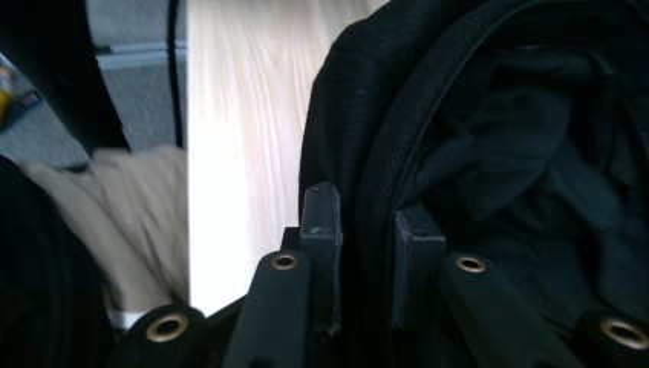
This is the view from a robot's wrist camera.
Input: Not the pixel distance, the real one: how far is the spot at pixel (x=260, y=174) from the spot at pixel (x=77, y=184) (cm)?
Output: 20.1 cm.
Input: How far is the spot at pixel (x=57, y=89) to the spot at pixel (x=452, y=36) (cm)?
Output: 41.9 cm.
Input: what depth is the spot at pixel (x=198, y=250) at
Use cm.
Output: 19.7 cm.
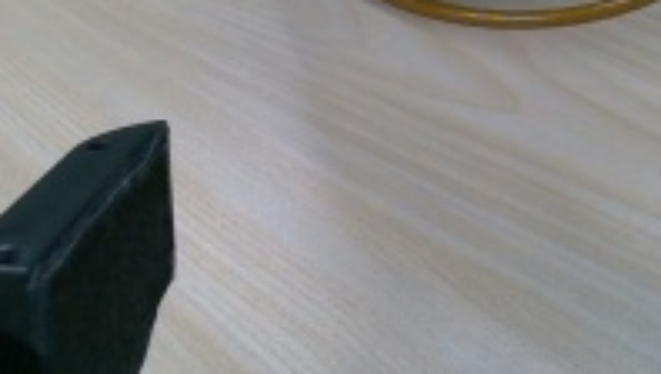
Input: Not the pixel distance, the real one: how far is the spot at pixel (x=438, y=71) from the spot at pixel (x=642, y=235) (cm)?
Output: 7.8 cm.
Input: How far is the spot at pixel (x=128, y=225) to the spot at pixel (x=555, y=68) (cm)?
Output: 17.0 cm.
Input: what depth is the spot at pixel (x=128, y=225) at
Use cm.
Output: 7.6 cm.
